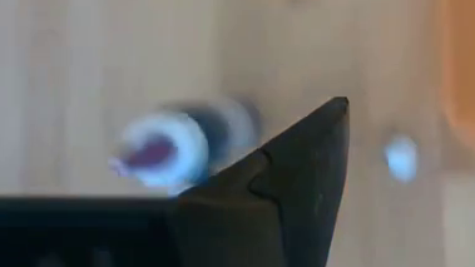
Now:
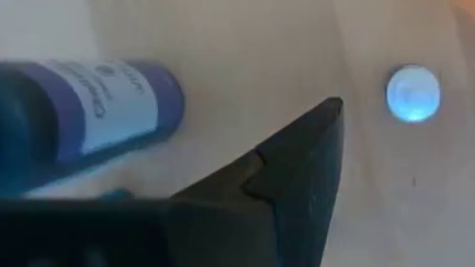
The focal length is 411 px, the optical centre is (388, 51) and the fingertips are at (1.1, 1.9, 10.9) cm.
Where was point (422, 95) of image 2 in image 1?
[406, 159]
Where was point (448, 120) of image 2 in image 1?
[419, 186]
